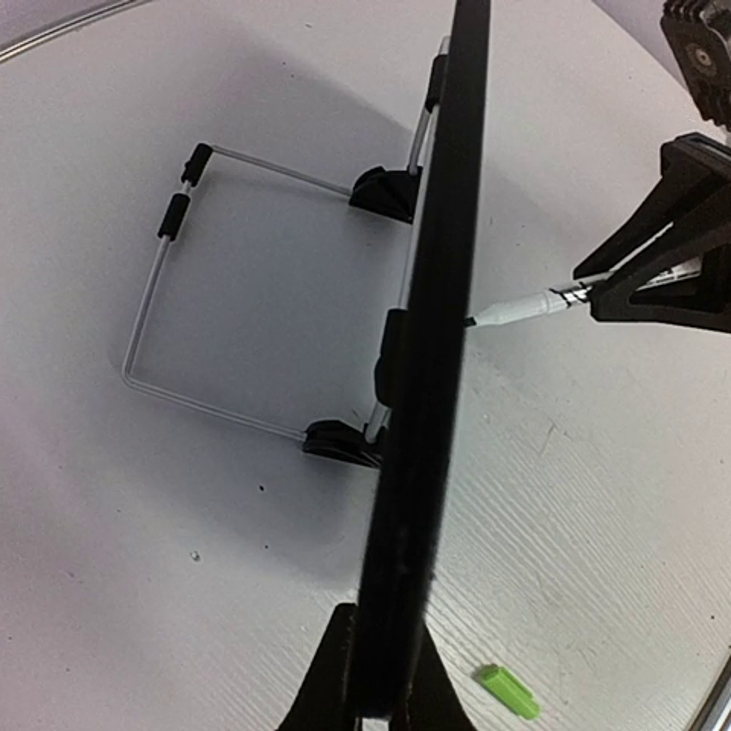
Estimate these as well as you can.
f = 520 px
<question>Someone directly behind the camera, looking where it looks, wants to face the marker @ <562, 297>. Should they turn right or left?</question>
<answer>right</answer>
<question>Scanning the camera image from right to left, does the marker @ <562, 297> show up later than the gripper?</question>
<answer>no</answer>
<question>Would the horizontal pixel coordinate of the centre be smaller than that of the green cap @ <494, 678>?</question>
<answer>yes</answer>
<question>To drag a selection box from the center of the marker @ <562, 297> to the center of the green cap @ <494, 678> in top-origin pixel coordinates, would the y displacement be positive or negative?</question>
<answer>positive</answer>
